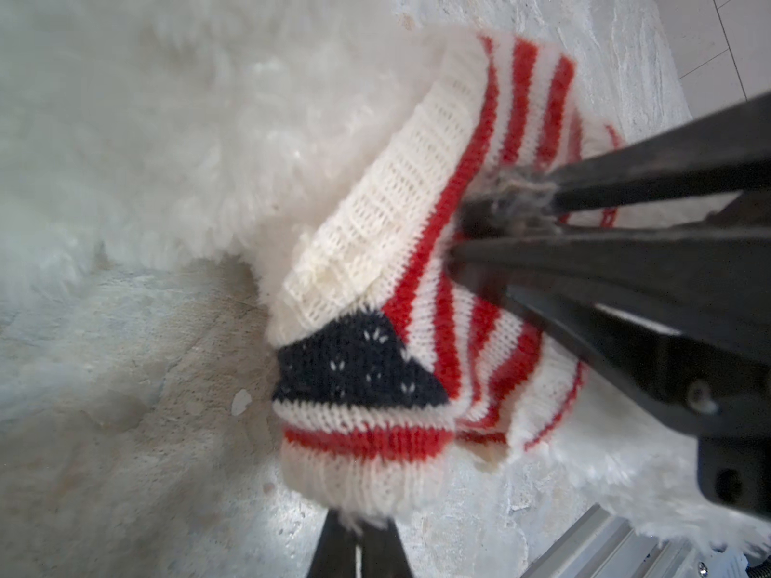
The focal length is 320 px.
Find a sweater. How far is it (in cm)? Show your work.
Location: (414, 370)
Edges: (400, 515), (474, 32)
Span in the image = √((474 − 400)² + (515 − 32)²) = 489 px
True span ≈ 12.1 cm
Depth = focal length × true span ÷ span in the image = 320 × 12.1 ÷ 489 = 7.9 cm
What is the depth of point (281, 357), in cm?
8.6
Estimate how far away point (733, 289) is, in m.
0.049
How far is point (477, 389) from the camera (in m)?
0.095
